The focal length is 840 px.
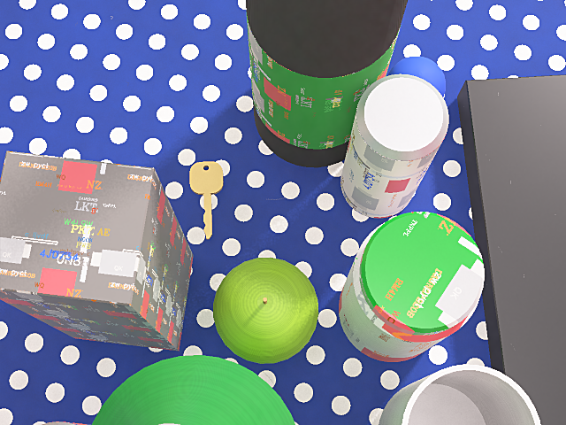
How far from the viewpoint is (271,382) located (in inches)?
22.45

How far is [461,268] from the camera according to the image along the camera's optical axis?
448 millimetres

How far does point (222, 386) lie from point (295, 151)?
0.943 feet

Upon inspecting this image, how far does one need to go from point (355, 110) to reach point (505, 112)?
13.1 cm

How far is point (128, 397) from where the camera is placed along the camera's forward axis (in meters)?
0.324

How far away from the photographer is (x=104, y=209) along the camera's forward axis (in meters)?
0.399

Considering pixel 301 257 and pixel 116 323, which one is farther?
pixel 301 257

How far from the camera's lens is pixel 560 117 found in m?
0.589

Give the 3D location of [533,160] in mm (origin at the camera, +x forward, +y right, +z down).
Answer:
(580, 173, -36)

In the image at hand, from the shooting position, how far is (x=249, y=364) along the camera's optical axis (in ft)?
1.881

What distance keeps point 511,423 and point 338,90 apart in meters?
0.221

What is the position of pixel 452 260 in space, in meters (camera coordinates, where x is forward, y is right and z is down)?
(0.449, 0.090, 0.026)

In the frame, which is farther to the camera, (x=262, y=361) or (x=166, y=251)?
(x=262, y=361)

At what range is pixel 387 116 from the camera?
0.478m

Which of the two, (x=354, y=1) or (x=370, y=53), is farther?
(x=370, y=53)

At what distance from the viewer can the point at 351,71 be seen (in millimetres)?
459

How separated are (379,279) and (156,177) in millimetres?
129

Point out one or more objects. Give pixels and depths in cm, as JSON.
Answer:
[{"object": "box", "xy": [93, 250], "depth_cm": 39.3}, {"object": "key", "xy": [206, 188], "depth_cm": 60.3}]
